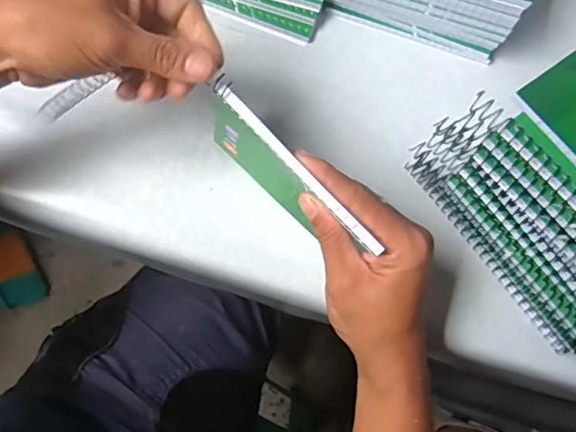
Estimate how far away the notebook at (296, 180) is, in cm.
31.1
